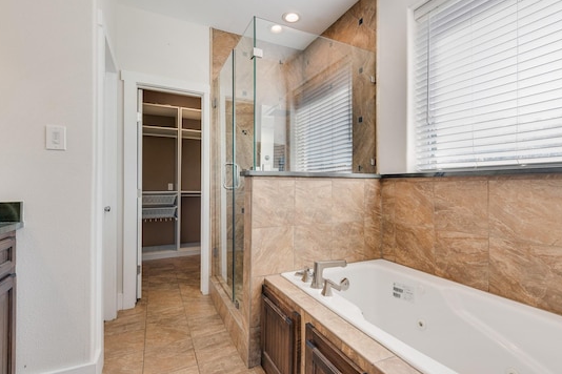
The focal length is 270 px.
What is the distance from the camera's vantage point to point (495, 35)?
1.54 m

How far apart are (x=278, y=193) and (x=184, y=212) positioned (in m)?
3.10

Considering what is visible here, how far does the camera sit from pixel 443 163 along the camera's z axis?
181 centimetres

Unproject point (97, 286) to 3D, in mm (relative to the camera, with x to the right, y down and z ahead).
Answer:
(-1056, 571, 1563)

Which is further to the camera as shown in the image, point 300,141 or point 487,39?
point 300,141

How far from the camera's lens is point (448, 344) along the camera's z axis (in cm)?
143

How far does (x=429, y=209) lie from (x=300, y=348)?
1.20 meters

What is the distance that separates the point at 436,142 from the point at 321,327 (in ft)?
4.75

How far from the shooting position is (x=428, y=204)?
5.97 ft

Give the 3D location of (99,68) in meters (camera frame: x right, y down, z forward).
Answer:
(-1.05, -0.68, 1.57)

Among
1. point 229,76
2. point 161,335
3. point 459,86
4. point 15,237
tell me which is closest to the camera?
point 15,237

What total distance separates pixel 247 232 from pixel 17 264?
3.88ft

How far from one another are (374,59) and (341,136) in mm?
688

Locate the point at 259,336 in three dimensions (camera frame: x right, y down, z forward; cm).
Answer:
(-14, 95, 173)

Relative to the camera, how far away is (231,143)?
2455mm

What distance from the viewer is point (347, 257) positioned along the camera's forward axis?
6.59 ft

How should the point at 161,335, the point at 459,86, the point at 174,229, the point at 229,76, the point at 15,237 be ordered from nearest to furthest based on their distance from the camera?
the point at 15,237 < the point at 459,86 < the point at 161,335 < the point at 229,76 < the point at 174,229

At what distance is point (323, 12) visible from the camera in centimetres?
270

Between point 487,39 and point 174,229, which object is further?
point 174,229

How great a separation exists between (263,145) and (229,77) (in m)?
0.81

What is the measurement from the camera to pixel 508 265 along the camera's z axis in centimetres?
141

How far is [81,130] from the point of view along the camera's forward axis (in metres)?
1.46

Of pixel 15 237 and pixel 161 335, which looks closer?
pixel 15 237
